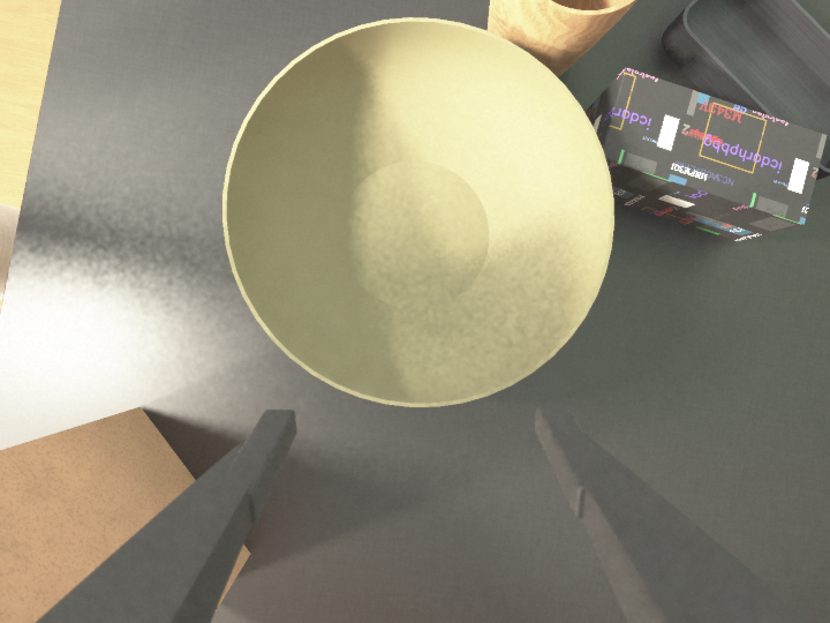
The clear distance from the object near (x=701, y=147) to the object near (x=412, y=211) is 0.008 metres.
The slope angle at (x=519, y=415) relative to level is 0°.
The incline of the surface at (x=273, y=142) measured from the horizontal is 63°.
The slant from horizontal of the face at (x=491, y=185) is 27°.
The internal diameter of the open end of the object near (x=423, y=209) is 0.204 metres.
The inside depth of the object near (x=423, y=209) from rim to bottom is 0.066 metres.
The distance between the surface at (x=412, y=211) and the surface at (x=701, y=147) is 0.178 metres.
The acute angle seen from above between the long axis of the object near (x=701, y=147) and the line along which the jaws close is 17°.
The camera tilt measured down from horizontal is 86°.
